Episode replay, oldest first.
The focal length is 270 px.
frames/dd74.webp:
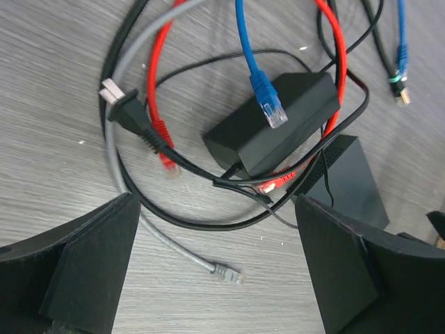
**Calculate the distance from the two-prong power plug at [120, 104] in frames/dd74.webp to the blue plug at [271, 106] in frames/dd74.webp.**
About 100 millimeters

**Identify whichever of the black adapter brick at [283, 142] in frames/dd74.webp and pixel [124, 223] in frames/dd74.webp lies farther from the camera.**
The black adapter brick at [283, 142] in frames/dd74.webp

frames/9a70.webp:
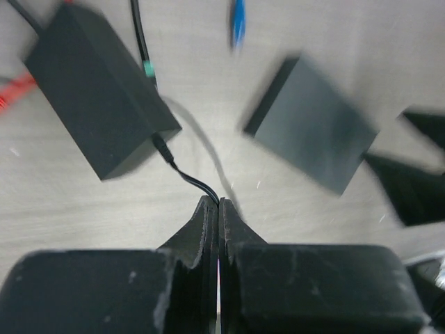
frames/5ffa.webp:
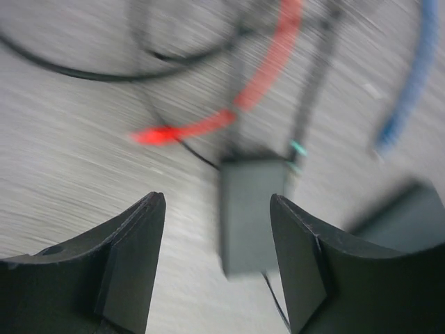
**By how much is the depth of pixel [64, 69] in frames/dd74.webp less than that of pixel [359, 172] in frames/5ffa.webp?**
99 millimeters

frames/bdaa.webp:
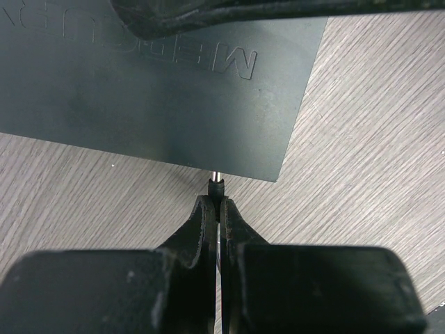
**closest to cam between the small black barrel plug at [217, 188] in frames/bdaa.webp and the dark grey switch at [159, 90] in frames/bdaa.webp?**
The dark grey switch

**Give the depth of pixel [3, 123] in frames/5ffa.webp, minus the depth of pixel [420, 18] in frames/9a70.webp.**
-144 millimeters

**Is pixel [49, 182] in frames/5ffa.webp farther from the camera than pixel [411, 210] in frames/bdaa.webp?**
Yes

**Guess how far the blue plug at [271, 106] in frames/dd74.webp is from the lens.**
About 192 millimeters

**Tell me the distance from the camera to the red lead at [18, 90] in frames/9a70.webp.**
About 209 millimeters

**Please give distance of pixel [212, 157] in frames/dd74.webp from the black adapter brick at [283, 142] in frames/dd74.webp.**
About 70 millimeters

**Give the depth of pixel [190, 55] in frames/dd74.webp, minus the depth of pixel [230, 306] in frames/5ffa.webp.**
-67 millimeters

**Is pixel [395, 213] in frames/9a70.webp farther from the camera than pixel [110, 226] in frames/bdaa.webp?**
Yes

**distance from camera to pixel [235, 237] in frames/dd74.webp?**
About 285 millimeters

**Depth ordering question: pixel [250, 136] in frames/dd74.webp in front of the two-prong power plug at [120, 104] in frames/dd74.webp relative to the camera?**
No

